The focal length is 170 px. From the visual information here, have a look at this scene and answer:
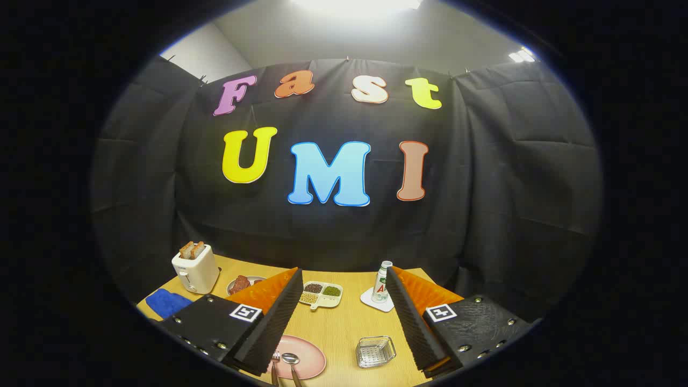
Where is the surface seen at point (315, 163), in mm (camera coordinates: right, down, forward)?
(-107, -119, 548)

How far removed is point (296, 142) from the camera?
0.537 m

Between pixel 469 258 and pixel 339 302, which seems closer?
pixel 339 302

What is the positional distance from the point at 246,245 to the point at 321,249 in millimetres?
296

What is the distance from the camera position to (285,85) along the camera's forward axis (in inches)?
19.25

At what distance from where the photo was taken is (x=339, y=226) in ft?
1.894

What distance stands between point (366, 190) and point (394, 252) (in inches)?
11.48

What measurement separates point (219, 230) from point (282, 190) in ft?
1.168

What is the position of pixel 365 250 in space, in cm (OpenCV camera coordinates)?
(6.0, 22.5, 59.3)

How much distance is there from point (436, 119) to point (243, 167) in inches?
29.65

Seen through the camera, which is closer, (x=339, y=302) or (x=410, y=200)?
(x=339, y=302)

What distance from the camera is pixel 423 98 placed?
0.527m

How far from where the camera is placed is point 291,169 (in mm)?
550

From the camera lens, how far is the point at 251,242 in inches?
21.90

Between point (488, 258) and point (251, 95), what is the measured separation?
1239 millimetres

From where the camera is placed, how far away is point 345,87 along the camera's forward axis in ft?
1.675

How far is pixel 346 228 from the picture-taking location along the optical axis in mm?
580

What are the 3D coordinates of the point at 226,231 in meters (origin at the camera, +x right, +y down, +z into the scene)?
(-0.487, 0.165, 0.544)

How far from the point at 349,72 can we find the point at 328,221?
0.640m

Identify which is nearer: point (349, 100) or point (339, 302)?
point (339, 302)

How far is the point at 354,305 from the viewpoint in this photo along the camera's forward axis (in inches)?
14.29
